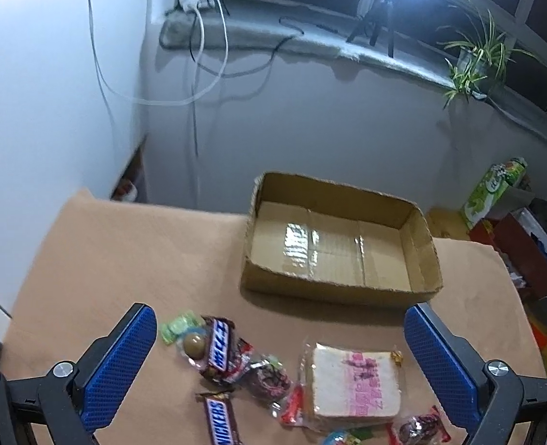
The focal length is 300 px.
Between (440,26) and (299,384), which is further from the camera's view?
(440,26)

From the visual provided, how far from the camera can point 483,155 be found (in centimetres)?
79.4

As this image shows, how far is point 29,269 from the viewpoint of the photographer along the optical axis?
30.1cm

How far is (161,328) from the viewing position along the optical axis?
0.989 ft

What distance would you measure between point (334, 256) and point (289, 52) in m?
0.483

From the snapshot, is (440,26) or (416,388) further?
(440,26)

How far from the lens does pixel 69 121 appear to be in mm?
363

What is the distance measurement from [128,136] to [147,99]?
5.16 inches

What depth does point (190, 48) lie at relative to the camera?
0.581m

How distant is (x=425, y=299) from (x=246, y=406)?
25.3 cm

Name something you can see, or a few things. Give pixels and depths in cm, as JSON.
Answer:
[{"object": "cardboard box", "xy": [338, 244], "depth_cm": 43.0}, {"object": "red-edged packet", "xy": [418, 426], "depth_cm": 23.7}, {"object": "wrapped bread slice", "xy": [357, 380], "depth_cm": 26.4}]

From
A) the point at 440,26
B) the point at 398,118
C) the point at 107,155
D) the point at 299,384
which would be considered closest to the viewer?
the point at 299,384

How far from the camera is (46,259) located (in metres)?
0.320

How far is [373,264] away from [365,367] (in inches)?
6.77

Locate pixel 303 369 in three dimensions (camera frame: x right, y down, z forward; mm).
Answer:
(32, 163, 301)

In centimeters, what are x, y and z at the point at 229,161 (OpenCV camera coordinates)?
(-12.8, -17.6, 84.1)

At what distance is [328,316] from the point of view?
0.356 meters

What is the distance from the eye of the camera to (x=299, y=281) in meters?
0.313
